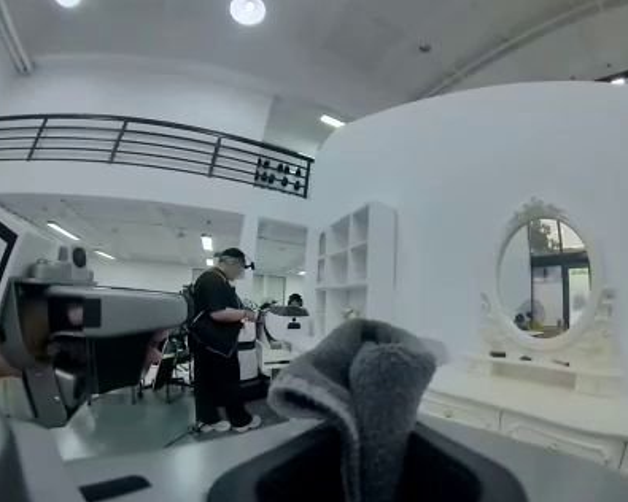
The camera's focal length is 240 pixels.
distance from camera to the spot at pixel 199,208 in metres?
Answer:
Approx. 3.59m
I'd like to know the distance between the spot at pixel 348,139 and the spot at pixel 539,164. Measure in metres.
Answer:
Approx. 2.40m
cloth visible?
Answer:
Yes
